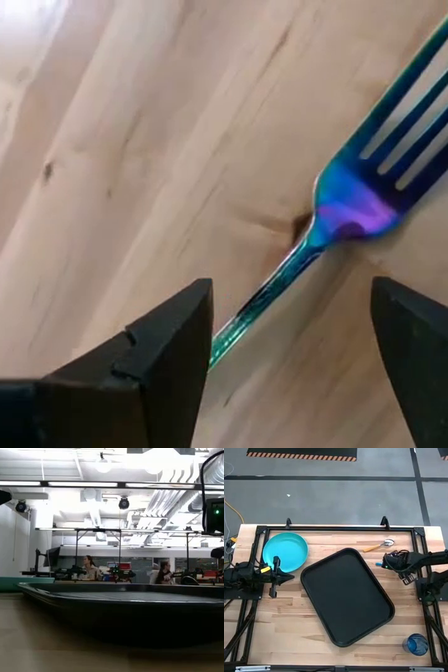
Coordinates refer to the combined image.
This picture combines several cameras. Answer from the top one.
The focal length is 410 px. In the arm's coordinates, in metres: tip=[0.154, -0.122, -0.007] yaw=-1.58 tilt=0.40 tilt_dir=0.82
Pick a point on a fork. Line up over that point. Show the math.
Fork: at (356, 209)
Where the gripper would land: (304, 287)
Offset right in the image ~ 0.014 m
Offset up in the image ~ 0.023 m
Image right, in the arm's axes = (cos(yaw), sin(yaw)) = (cos(-1.58), sin(-1.58)) = (-0.009, -1.000)
Image up, in the arm's axes = (-sin(yaw), cos(yaw)) = (1.000, -0.009)
Move = offset right * image right + offset up * image up = 0.014 * (-0.009, -1.000) + 0.023 * (1.000, -0.009) = (0.023, -0.014) m
Goal = tip + move = (0.154, -0.122) + (0.023, -0.014) = (0.177, -0.136) m
Length of the move = sqrt(0.023**2 + (-0.014)**2) = 0.027 m
Already lined up (within 0.02 m)? 0.027 >= 0.02, so no
